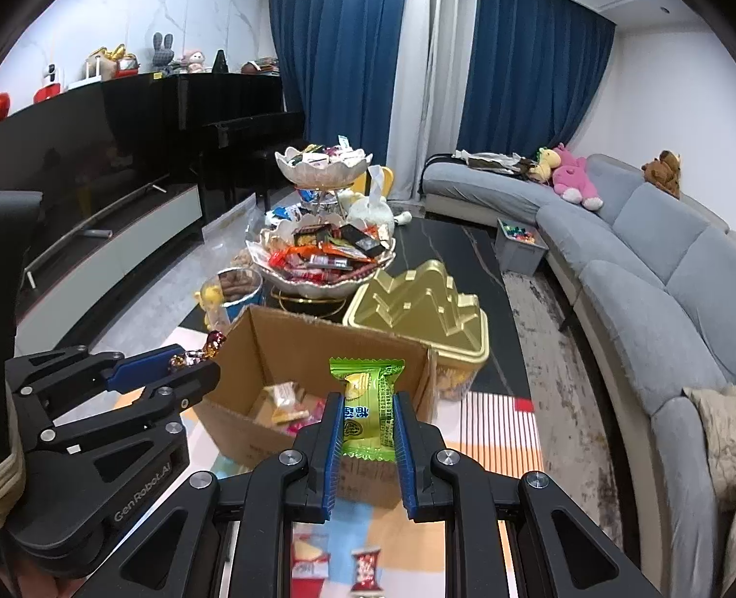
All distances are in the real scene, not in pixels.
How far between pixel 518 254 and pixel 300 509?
1.73 m

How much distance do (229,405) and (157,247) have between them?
136.6 centimetres

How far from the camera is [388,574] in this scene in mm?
228

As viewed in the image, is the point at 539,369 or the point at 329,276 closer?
the point at 329,276

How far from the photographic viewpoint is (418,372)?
0.35m

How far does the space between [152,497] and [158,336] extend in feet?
4.16

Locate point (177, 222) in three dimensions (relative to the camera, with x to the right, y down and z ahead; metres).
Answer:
(-1.038, -0.439, 1.367)

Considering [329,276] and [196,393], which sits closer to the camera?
[196,393]

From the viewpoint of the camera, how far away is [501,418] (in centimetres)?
41.1

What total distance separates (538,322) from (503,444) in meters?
1.07

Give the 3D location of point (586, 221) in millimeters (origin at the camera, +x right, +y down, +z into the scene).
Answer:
(1265, -478, 1367)

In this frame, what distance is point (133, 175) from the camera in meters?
1.20

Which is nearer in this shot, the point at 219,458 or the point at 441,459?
the point at 441,459

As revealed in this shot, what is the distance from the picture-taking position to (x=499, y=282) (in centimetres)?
73.4

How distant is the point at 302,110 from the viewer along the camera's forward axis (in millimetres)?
2252

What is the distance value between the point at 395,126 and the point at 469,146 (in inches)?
25.30

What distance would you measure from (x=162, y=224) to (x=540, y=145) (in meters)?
2.82

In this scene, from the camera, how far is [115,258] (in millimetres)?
977

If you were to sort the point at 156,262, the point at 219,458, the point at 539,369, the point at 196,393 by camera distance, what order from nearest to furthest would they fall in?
the point at 196,393 → the point at 219,458 → the point at 539,369 → the point at 156,262

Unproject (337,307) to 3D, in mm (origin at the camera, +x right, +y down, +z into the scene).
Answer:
(-61, 17, 595)

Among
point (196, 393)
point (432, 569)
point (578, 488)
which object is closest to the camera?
point (196, 393)

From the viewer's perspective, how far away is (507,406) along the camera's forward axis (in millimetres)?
427

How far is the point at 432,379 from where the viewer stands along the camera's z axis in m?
0.28
